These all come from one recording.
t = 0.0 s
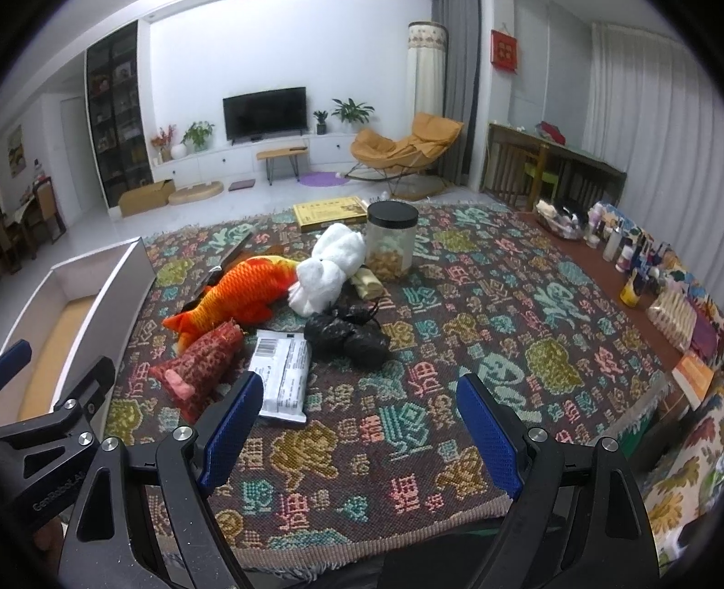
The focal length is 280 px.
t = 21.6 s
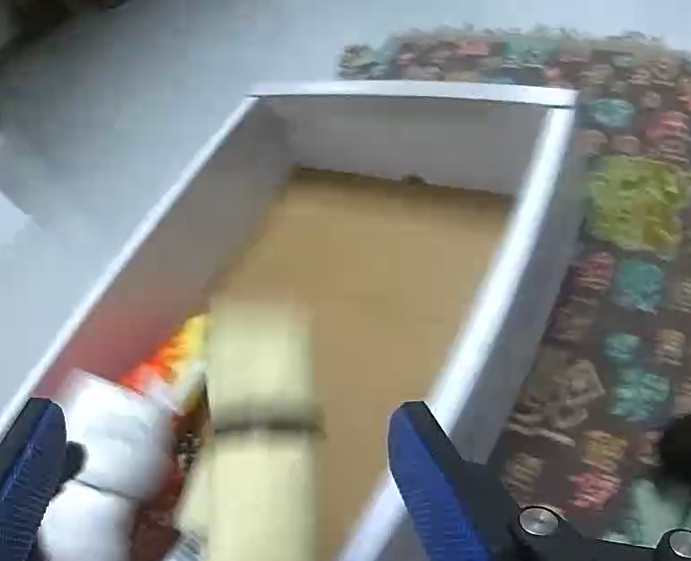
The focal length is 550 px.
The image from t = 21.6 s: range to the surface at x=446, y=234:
0.5 m
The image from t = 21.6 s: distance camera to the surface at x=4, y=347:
1.5 m
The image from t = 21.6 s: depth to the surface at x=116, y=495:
0.3 m
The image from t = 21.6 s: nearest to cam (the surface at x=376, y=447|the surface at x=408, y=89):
the surface at x=376, y=447
